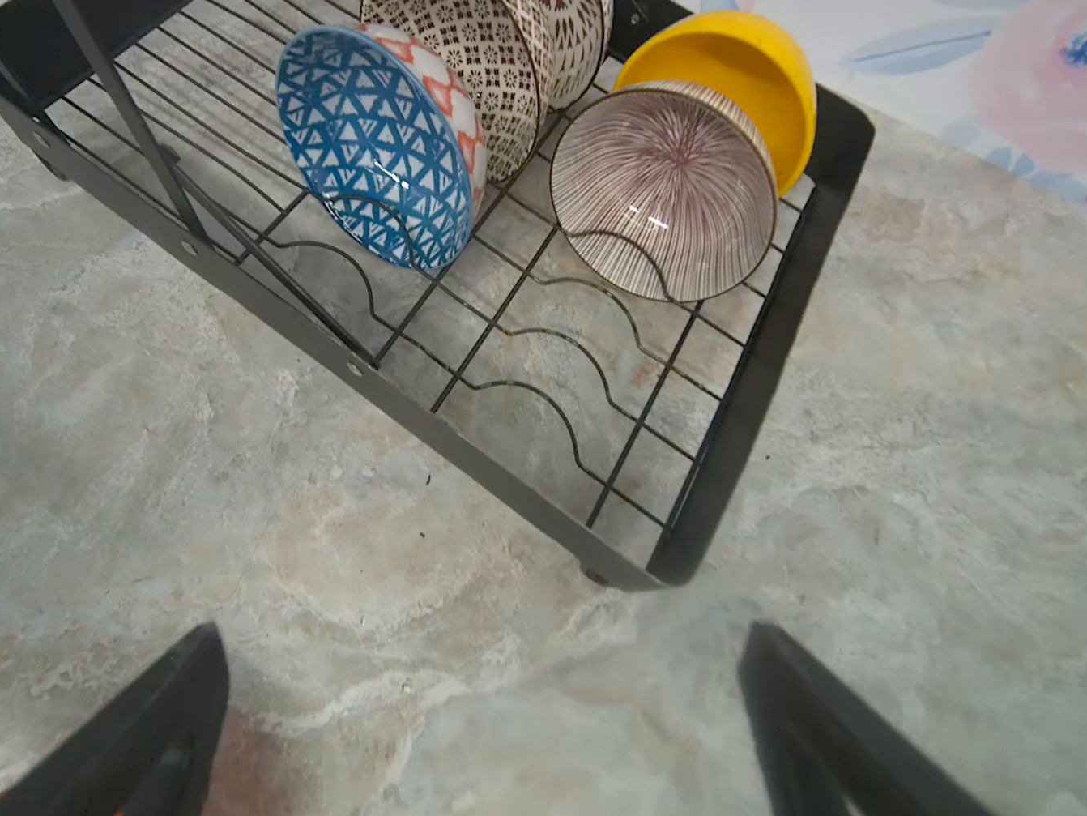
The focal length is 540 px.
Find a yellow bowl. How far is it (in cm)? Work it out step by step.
Pixel: (735, 54)
Edges: (661, 32), (814, 133)
Apparent size = √((814 - 661)² + (133 - 32)²) = 183 px
Real size ≈ 8.9 cm
Depth = focal length × real size / apparent size = 540 × 8.9 / 183 = 26.3 cm
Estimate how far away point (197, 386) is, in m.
0.283
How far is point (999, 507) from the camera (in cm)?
30.6
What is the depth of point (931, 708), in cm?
26.4
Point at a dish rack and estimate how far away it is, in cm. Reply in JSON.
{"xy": [589, 395], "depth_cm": 30.3}
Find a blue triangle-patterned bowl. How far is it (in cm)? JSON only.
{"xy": [368, 129], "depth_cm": 30.3}
